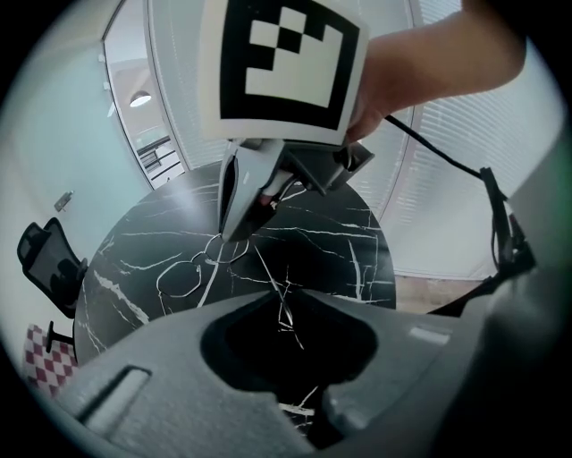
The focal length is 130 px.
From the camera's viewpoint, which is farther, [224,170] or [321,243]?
[321,243]

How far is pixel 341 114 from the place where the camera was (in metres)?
0.060

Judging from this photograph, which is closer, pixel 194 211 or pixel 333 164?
pixel 333 164

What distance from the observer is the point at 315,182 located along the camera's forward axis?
0.302 ft

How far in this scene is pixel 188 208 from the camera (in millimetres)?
280

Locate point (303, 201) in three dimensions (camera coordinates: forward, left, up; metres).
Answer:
(0.236, -0.032, 0.042)

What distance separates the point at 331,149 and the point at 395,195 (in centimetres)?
56.5

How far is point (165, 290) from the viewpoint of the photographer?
0.468 feet

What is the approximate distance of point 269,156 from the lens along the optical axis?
0.076 meters

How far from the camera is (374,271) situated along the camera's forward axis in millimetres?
134

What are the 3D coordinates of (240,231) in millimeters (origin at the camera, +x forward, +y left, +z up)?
(133, 45, -6)

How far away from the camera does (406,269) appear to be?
2.343 ft

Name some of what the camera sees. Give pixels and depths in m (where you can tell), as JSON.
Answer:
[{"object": "black marble table", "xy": [340, 241], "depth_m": 0.169}, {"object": "cable", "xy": [448, 159]}]

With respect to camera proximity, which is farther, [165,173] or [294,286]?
[165,173]

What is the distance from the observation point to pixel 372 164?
1.358 feet

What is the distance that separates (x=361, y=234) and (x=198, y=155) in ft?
2.824

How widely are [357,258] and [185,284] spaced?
0.226 m

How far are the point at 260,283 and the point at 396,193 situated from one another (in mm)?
593
